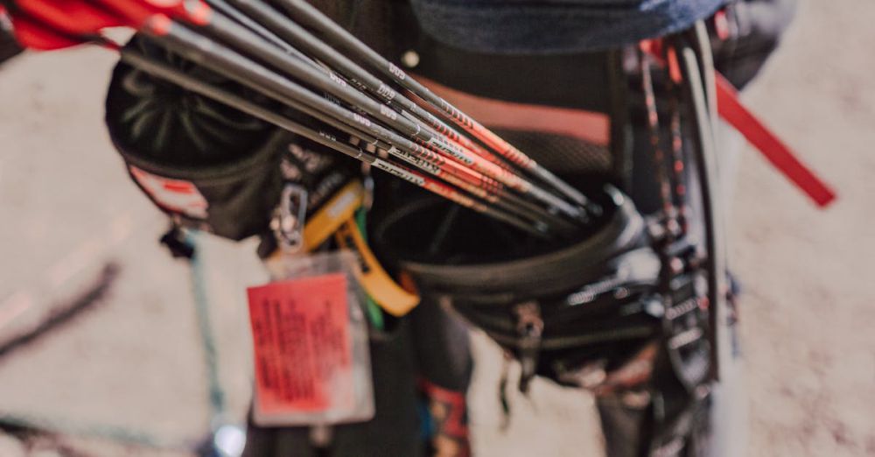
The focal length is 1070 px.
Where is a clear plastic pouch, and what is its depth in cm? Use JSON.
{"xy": [311, 343], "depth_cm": 81.8}
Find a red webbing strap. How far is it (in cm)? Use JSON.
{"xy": [769, 144], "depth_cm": 88.6}
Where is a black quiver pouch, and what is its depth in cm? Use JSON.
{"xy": [195, 150], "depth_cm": 73.0}
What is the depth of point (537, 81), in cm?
80.3
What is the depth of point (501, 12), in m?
0.721
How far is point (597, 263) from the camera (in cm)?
81.5
